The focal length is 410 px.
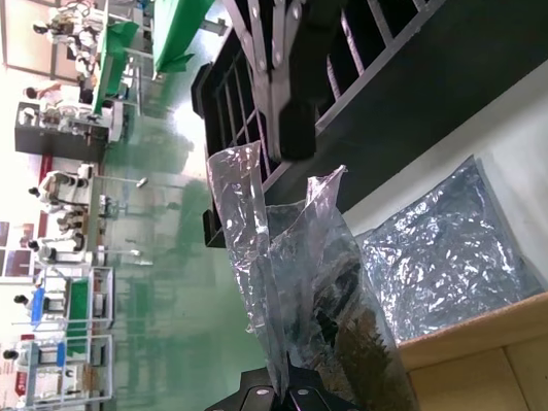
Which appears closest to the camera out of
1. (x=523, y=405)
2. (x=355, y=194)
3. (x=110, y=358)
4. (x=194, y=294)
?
(x=523, y=405)

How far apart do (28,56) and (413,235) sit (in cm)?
829.5

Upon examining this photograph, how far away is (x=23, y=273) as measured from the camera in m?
6.866

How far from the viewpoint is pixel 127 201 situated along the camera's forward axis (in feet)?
21.047

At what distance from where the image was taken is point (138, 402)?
4696 millimetres

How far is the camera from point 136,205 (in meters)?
5.849

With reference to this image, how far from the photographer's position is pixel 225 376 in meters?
2.795

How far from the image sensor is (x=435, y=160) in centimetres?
47.1

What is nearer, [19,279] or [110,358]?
[110,358]

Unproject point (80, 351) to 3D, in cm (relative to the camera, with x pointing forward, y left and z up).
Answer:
(613.1, 302.0, -228.8)

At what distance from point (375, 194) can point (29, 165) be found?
8323 millimetres

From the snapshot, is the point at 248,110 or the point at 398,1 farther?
the point at 248,110

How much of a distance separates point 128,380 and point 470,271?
5.837 metres

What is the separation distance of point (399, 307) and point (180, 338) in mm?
3553

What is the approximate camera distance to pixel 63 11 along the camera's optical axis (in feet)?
17.782

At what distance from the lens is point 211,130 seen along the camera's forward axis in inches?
27.94

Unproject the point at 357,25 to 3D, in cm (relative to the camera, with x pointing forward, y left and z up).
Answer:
(44.2, -9.0, 19.4)
